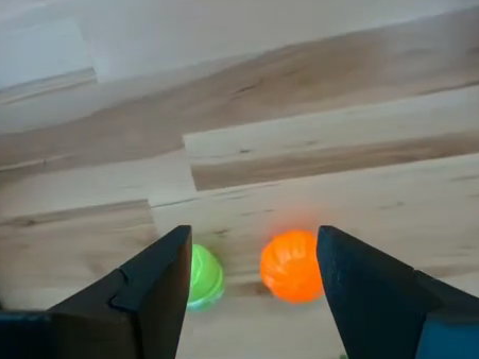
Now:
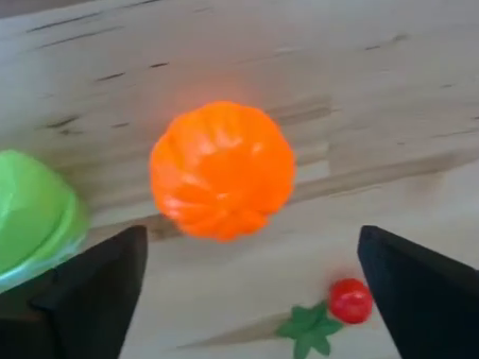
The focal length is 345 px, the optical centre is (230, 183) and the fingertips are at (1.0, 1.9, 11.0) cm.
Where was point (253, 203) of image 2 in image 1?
[308, 285]
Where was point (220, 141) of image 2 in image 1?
[294, 254]
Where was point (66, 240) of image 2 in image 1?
[218, 291]
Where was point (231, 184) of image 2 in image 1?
[298, 275]
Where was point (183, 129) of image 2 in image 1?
[278, 244]
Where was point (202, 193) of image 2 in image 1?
[284, 277]
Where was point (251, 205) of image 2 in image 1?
[307, 286]
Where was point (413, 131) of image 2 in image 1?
[417, 251]
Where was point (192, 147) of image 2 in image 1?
[281, 254]
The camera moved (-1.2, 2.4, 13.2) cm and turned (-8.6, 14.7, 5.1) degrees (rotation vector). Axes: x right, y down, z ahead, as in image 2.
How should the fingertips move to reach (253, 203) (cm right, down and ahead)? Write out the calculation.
In image 1: (308, 285)
Lens distortion: small
Corrected for the turn = (308, 285) rotated by (8.6, -14.7, -5.1) degrees = (223, 226)
Shift in x = 223 - 253 = -30 px
Pixels from centre = 223 - 230 = -7 px
Depth = (focal length · move right - pixels from centre · move ahead) / shift = (345 · (-1.2) - (-7) · 13.2) / (-30) = (-414 - (-92.4)) / (-30) = -321.6 / (-30) = 10.7 cm
Right of the camera = (x - centre x) · depth / focal length = (253 - 230) · 10.7 / 345 = 0.7 cm
Down from the camera = (y - centre y) · depth / focal length = (203 - 183) · 10.7 / 345 = 0.6 cm
From the fingertips = (right, down, depth) - fingertips = (0.7, 0.6, 10.7) - (1.0, 1.9, 11.0) = (-0.3, -1.3, -0.3) cm
Is that point where the fingertips would close? maybe
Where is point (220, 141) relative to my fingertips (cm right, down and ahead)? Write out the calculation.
In image 1: (294, 254)
Lens distortion: small
Corrected for the turn = (294, 254) rotated by (8.6, -14.7, -5.1) degrees = (208, 199)
Shift in y = 199 - 141 = 58 px
Pixels from centre = 199 - 183 = 16 px
Depth = (focal length · move down - pixels from centre · move ahead) / shift = (345 · 2.4 - 16 · 13.2) / 58 = (828 - 211.2) / 58 = 616.8 / 58 = 10.6 cm
Right of the camera = (x - centre x) · depth / focal length = (220 - 230) · 10.6 / 345 = -0.3 cm
Down from the camera = (y - centre y) · depth / focal length = (141 - 183) · 10.6 / 345 = -1.3 cm
From the fingertips = (right, down, depth) - fingertips = (-0.3, -1.3, 10.6) - (1.0, 1.9, 11.0) = (-1.3, -3.2, -0.4) cm
Is that point where the fingertips would close? no
